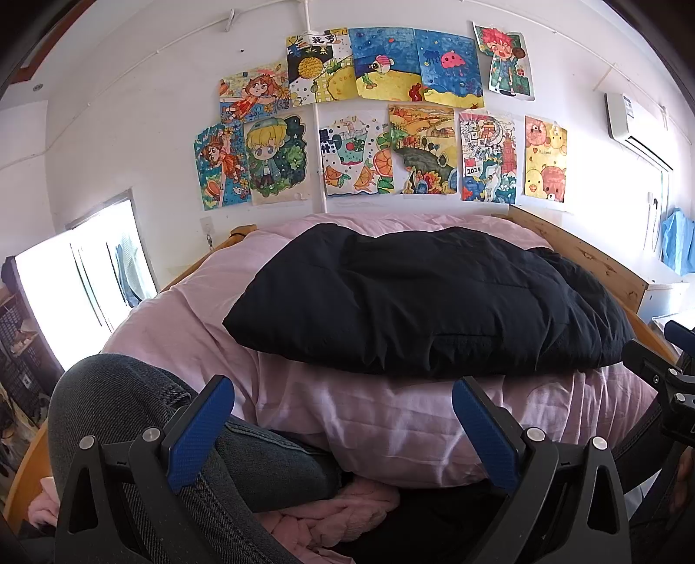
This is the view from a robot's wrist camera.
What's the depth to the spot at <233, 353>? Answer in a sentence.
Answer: Along the camera's viewing axis, the spot at <233, 353> is 27.8 cm out.
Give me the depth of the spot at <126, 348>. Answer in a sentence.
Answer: The camera depth at the spot at <126, 348> is 24.4 cm.
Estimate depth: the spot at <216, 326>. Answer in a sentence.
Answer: The spot at <216, 326> lies at roughly 29.4 cm from the camera.
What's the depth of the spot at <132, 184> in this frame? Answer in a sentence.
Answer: The spot at <132, 184> is at a depth of 97.2 cm.
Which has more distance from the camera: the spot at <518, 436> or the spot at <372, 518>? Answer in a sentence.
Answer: Of the spot at <372, 518> and the spot at <518, 436>, the one sitting further away is the spot at <372, 518>.
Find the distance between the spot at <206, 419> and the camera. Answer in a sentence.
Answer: The camera depth at the spot at <206, 419> is 8.4 cm.
